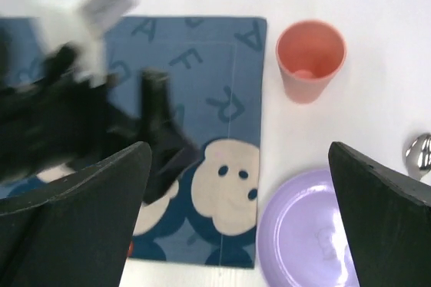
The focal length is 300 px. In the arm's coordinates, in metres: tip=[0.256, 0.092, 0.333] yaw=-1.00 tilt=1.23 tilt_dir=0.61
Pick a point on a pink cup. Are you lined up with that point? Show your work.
Pink cup: at (310, 60)
Where the gripper would land, going straight down: (262, 192)
Offset right in the picture ≈ 0.079 m
Offset up in the picture ≈ 0.193 m
Picture right, in the arm's axes = (cos(yaw), sin(yaw)) = (cos(-1.00), sin(-1.00)) = (0.540, -0.841)
Picture up, in the arm's axes = (-sin(yaw), cos(yaw)) = (0.841, 0.540)
Move = offset right · picture right + offset up · picture up = 0.079 · (0.540, -0.841) + 0.193 · (0.841, 0.540) = (0.205, 0.038) m
New position = tip + move = (0.256, 0.092) + (0.205, 0.038) = (0.461, 0.130) m
Distance to move = √(0.205² + 0.038²) = 0.208 m
Lined up (within 0.02 m)? 0.208 ≥ 0.02, so no
